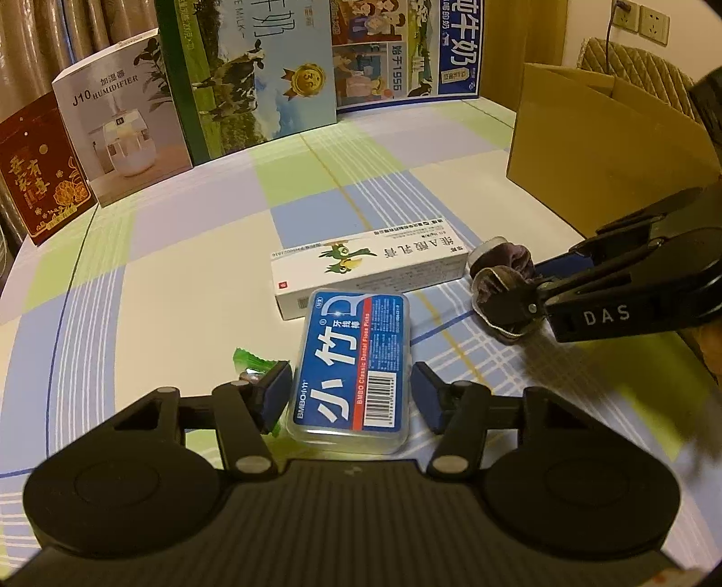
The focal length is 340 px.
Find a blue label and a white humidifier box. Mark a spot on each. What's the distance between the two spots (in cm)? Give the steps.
Blue label: at (352, 367), depth: about 15.0 cm
White humidifier box: at (129, 143), depth: about 30.2 cm
Difference in the image plane: about 32.8 cm
Depth difference = 30.2 - 15.0 = 15.2 cm
Straight-line distance = sqrt(difference in the image plane^2 + depth difference^2) = sqrt(32.8^2 + 15.2^2) = 36.2 cm
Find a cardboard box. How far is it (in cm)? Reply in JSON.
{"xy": [600, 149], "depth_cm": 19.9}
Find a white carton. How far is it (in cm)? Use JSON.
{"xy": [422, 253], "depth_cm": 21.0}
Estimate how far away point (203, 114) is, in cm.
33.0
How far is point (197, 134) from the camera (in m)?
0.345
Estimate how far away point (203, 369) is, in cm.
19.0
